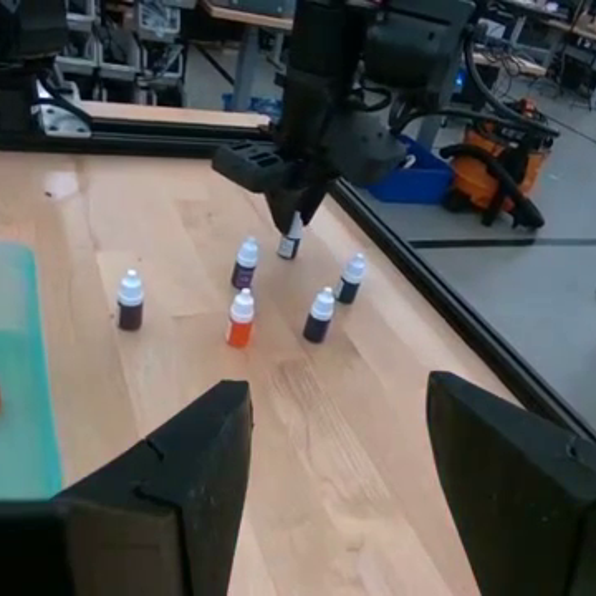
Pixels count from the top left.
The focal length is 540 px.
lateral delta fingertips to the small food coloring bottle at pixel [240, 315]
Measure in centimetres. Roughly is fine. Left by 5 cm
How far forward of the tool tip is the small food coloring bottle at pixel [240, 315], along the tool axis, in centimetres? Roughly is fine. 28 cm
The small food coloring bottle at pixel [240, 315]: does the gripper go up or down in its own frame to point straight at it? Down
